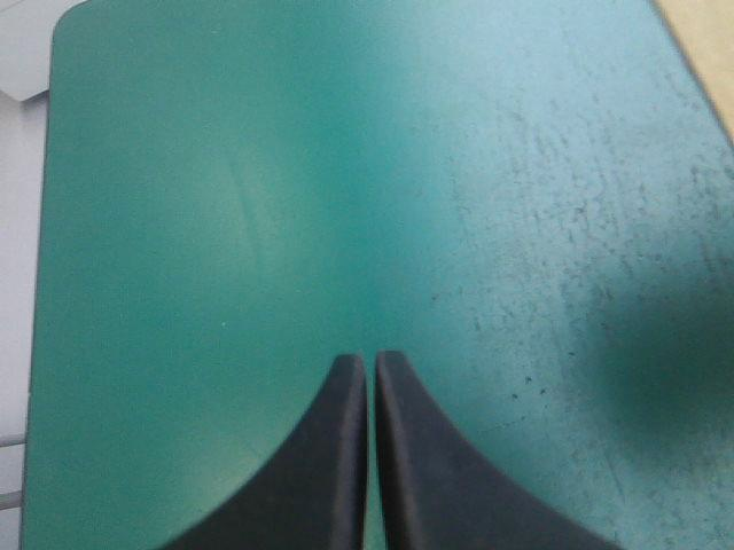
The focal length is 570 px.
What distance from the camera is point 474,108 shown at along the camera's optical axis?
0.412m

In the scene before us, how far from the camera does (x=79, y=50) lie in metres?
0.538

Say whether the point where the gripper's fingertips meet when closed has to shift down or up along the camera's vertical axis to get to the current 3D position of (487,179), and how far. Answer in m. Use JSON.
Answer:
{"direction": "up", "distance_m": 0.078}

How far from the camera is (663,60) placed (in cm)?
38.5

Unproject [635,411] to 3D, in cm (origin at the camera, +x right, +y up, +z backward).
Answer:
(15.7, -9.5, -32.9)

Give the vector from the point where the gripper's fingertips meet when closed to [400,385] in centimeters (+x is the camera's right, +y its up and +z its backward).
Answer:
(0.5, 0.7, 2.0)

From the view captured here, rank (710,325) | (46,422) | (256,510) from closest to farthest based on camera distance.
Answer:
1. (256,510)
2. (710,325)
3. (46,422)

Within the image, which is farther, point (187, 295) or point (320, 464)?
point (187, 295)

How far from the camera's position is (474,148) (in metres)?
0.403

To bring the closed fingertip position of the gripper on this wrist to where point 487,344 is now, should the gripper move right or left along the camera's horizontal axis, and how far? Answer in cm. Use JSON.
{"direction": "right", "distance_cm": 7.8}

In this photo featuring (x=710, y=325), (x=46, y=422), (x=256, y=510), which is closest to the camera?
(x=256, y=510)

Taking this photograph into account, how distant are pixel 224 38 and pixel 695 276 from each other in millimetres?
406

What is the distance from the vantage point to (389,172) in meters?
0.415

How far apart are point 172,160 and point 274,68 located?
0.114 metres

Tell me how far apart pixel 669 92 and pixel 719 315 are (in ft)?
0.490

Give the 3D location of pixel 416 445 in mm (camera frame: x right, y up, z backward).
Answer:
(8, -28, -81)

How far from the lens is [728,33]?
14.90 inches

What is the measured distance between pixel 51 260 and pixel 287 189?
21.0 cm

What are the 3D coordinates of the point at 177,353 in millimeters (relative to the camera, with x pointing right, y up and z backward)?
(-135, -78, -416)

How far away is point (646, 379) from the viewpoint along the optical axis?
13.09 inches

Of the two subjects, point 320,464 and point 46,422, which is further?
point 46,422

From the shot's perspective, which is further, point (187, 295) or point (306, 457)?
point (187, 295)

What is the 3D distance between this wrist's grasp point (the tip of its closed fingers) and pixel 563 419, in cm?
25.7

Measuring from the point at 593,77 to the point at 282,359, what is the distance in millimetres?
290

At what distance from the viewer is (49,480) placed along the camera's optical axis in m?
0.412

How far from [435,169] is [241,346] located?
18.8cm

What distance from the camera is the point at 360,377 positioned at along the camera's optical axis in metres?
0.105
